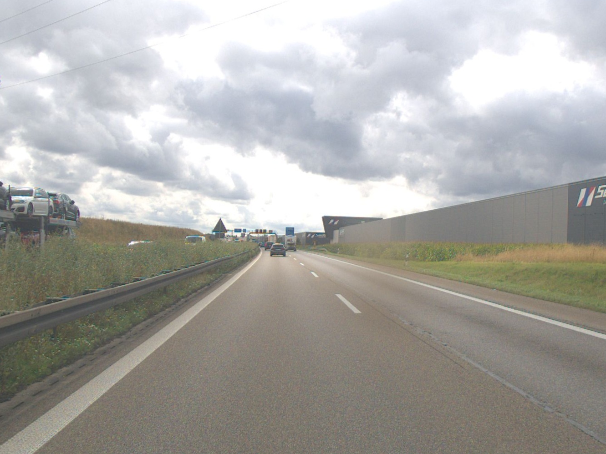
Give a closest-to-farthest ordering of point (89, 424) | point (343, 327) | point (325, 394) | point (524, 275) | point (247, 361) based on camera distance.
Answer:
point (89, 424), point (325, 394), point (247, 361), point (343, 327), point (524, 275)

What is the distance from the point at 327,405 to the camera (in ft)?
23.1

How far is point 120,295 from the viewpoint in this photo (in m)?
12.7

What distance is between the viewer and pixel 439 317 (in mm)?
15561

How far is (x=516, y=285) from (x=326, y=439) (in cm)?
2262

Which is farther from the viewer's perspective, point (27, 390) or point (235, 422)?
point (27, 390)

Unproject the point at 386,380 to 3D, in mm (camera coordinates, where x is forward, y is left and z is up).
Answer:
(8348, -949, -1664)

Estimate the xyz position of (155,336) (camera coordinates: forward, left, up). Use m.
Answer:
(11.95, 2.41, -1.71)

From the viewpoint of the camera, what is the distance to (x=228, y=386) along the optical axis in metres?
7.78

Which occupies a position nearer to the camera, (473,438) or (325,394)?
(473,438)

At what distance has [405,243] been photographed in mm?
79547

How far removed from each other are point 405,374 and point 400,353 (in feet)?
5.42

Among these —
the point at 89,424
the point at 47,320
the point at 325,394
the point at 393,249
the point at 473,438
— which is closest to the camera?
the point at 473,438

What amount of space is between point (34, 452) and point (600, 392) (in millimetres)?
5645

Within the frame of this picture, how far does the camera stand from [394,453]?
5380 millimetres

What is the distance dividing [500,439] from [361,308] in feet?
38.3

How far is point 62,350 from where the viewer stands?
9.21 meters

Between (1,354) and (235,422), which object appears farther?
(1,354)

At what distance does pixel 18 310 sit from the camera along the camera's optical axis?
26.2 ft

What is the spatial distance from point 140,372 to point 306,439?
12.1 feet

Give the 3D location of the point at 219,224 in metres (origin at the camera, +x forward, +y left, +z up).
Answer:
(57.79, 6.59, 0.19)

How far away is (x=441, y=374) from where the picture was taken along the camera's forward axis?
873cm

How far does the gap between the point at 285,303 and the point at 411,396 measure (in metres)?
11.6
